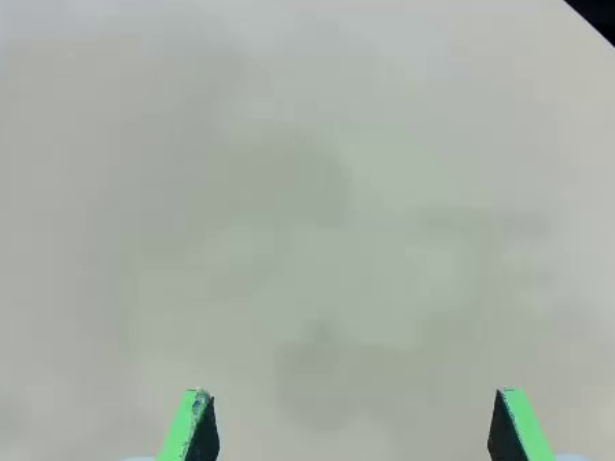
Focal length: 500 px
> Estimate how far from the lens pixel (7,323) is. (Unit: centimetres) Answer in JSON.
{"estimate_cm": 23.5}
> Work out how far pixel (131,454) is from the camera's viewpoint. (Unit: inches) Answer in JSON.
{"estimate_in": 9.0}
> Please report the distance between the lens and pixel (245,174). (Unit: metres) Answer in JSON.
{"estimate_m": 0.262}
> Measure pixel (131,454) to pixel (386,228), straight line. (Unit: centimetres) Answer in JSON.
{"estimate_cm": 18.3}
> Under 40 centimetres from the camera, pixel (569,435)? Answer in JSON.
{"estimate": true}
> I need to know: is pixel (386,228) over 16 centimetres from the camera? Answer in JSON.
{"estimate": true}
